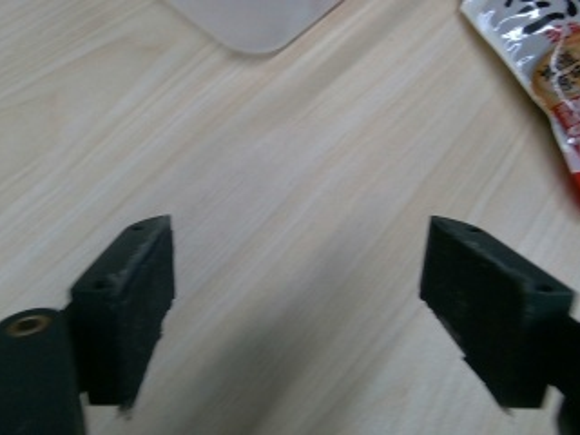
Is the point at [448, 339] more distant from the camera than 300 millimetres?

no

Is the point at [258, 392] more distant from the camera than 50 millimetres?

yes

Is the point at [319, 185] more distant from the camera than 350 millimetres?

no

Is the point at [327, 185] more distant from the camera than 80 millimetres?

yes

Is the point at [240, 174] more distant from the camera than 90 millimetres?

yes

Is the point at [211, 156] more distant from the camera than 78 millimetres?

yes

